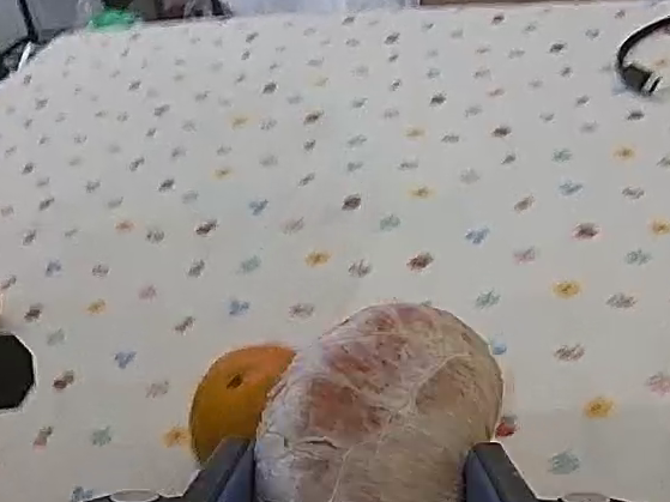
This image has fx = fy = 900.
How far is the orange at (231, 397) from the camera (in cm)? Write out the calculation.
True size ≈ 3.3 cm
Opposite edges: (199, 461), (259, 344)
Size in pixels = √((259 - 199)² + (461 - 344)²) = 131 px
Depth = focal length × true size / size in pixels = 900 × 3.3 / 131 = 22.7 cm
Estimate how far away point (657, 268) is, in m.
0.274
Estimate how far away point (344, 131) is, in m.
0.384
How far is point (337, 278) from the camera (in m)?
0.298
